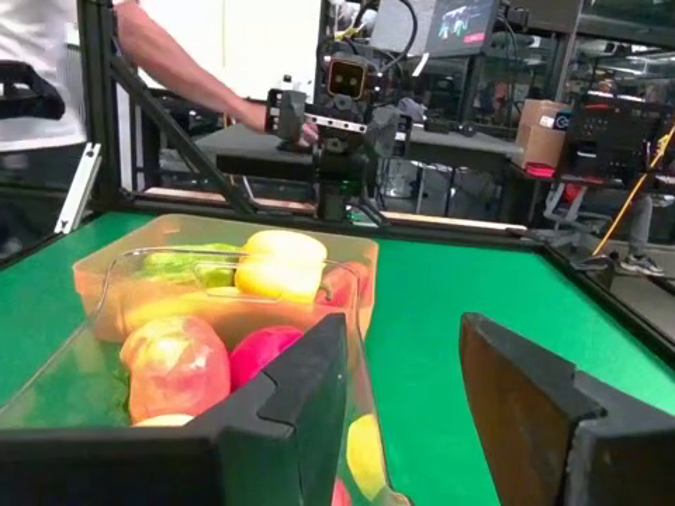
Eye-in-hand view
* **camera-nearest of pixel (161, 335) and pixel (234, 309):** pixel (161, 335)
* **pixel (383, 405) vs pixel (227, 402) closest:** pixel (227, 402)
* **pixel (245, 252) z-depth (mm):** 405
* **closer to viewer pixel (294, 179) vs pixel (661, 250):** pixel (294, 179)
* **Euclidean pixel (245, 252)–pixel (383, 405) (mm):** 174
